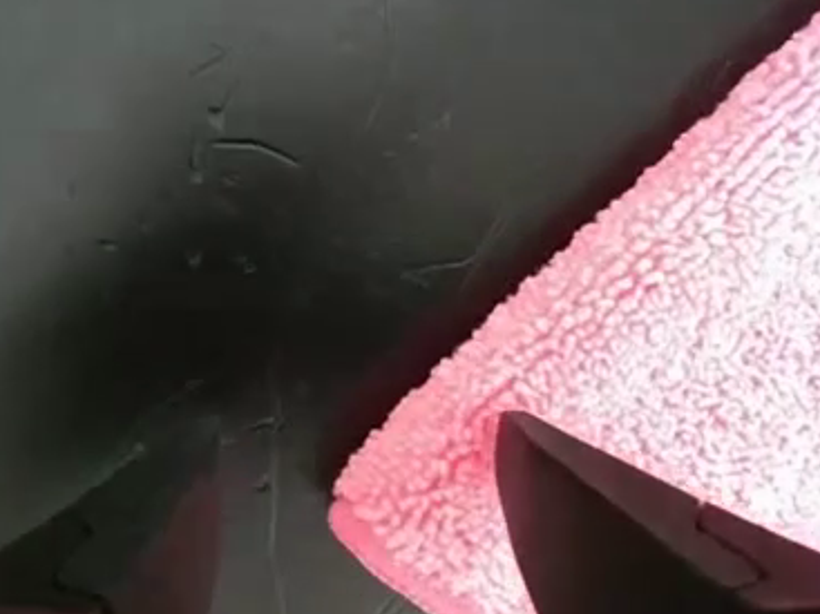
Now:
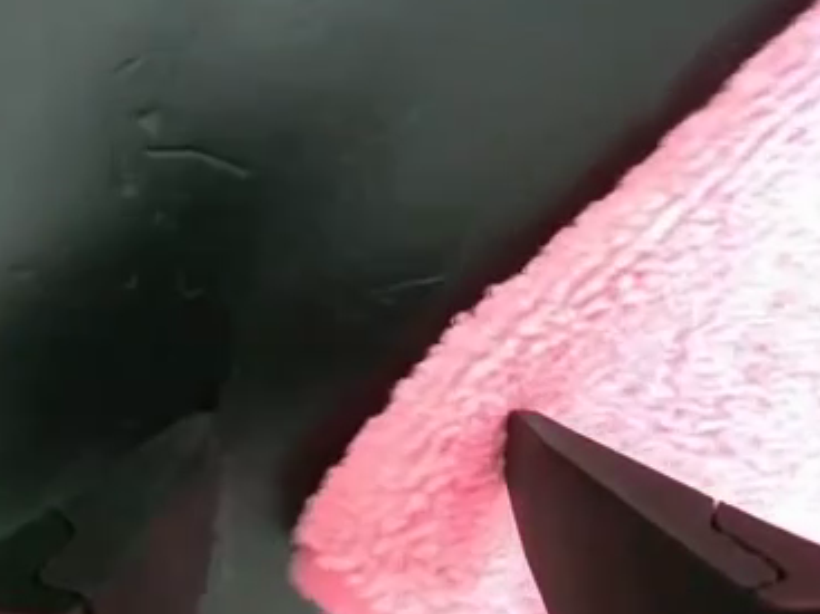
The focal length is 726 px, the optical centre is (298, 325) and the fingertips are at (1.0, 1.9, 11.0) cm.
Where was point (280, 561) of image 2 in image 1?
[321, 509]
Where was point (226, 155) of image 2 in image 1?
[282, 148]
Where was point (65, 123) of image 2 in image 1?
[146, 118]
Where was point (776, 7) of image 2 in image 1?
[770, 28]
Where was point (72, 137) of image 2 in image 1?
[151, 129]
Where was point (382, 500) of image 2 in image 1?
[410, 462]
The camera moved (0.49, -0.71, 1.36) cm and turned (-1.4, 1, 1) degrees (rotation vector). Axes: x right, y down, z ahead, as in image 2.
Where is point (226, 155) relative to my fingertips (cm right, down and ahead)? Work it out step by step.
In image 1: (282, 148)
Lens distortion: small
With the camera's turn undone = (282, 148) rotated by (1.4, -1, -1) degrees = (266, 129)
Shift in x = 266 - 226 = 40 px
Pixels from centre = 266 - 298 = -32 px
Depth = (focal length * move right - pixels from centre * move ahead) / shift = (726 * 0.49 - (-32) * 1.36) / 40 = (355.74 - (-43.52)) / 40 = 399.26 / 40 = 10.0 cm
Right of the camera = (x - centre x) * depth / focal length = (226 - 298) * 10.0 / 726 = -1.0 cm
Down from the camera = (y - centre y) * depth / focal length = (155 - 325) * 10.0 / 726 = -2.3 cm
Offset = (right, down, depth) - fingertips = (-1.0, -2.3, 10.0) - (1.0, 1.9, 11.0) = (-2.0, -4.2, -1.0) cm
Between the fingers? no
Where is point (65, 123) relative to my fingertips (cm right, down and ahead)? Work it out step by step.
In image 1: (146, 118)
Lens distortion: small
With the camera's turn undone = (146, 118) rotated by (1.4, -1, -1) degrees = (128, 101)
Shift in x = 128 - 65 = 63 px
Pixels from centre = 128 - 298 = -170 px
Depth = (focal length * move right - pixels from centre * move ahead) / shift = (726 * 0.49 - (-170) * 1.36) / 63 = (355.74 - (-231.2)) / 63 = 586.94 / 63 = 9.3 cm
Right of the camera = (x - centre x) * depth / focal length = (65 - 298) * 9.3 / 726 = -3.0 cm
Down from the camera = (y - centre y) * depth / focal length = (123 - 325) * 9.3 / 726 = -2.6 cm
Offset = (right, down, depth) - fingertips = (-3.0, -2.6, 9.3) - (1.0, 1.9, 11.0) = (-4.0, -4.5, -1.7) cm
Between the fingers? no
